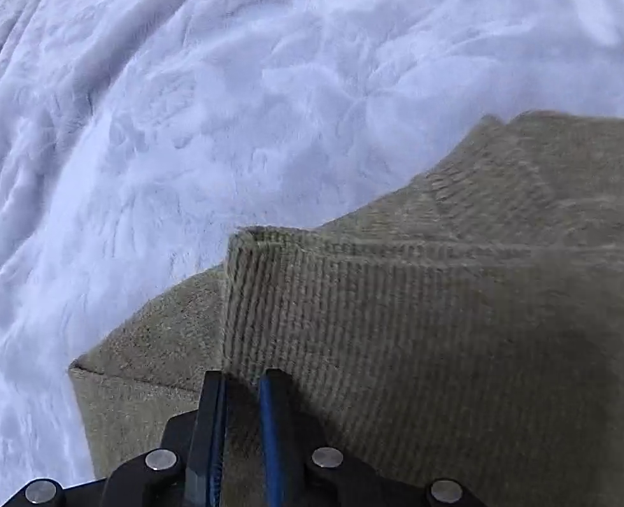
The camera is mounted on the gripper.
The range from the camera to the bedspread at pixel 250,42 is 15.0 centimetres.
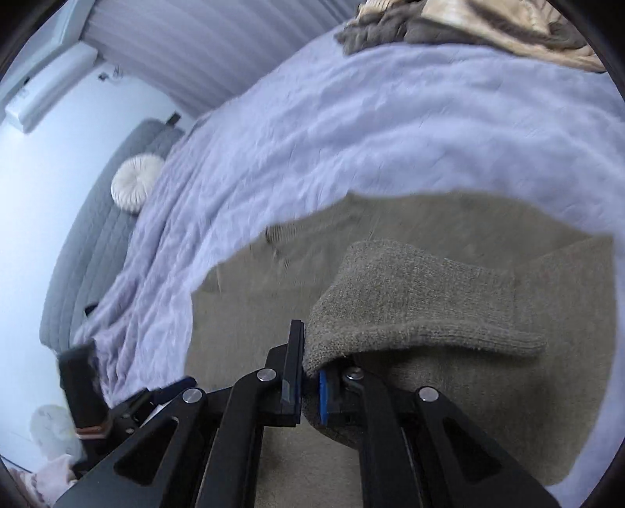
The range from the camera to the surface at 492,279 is 10.0 centimetres.
